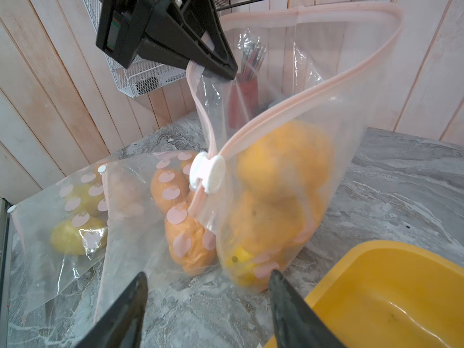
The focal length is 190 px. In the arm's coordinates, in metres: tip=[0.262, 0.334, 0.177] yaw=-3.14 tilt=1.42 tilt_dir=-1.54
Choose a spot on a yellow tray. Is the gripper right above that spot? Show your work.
Yellow tray: at (394, 286)
Spot straight below the gripper: below the picture
Gap right in the picture: about 0.159 m
Gap up in the picture: about 0.050 m
Picture right, in the arm's axes = (cos(yaw), sin(yaw)) = (cos(-3.14), sin(-3.14)) = (-1.000, -0.002)
Picture up, in the arm's axes = (-sin(yaw), cos(yaw)) = (0.002, -1.000)
Move = gap right * picture right + gap up * picture up = 0.159 * (-1.000, -0.002) + 0.050 * (0.002, -1.000) = (-0.159, -0.050) m
New position = tip + move = (0.262, 0.334) + (-0.159, -0.050) = (0.103, 0.284) m
Distance to move = sqrt((-0.159)^2 + (-0.050)^2) = 0.167 m
Lined up (within 0.02 m)? 0.167 >= 0.02, so no
